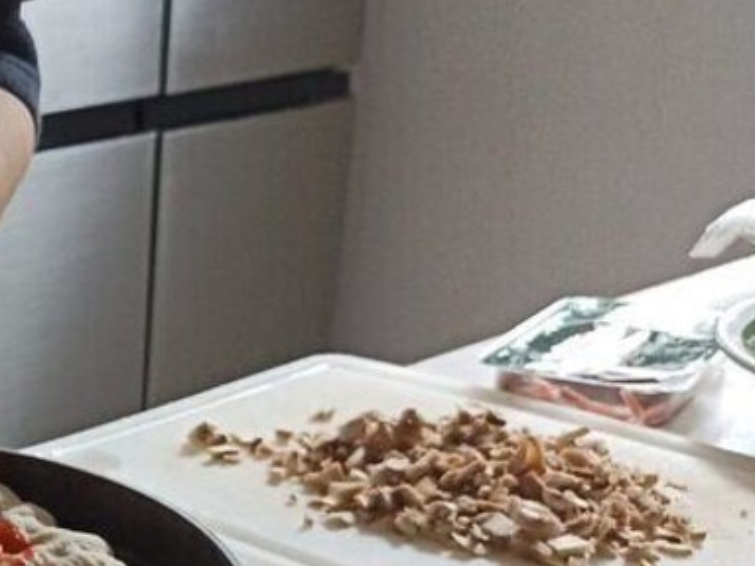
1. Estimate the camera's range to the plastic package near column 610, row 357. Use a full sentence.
The estimated depth of the plastic package near column 610, row 357 from the camera is 130 cm.
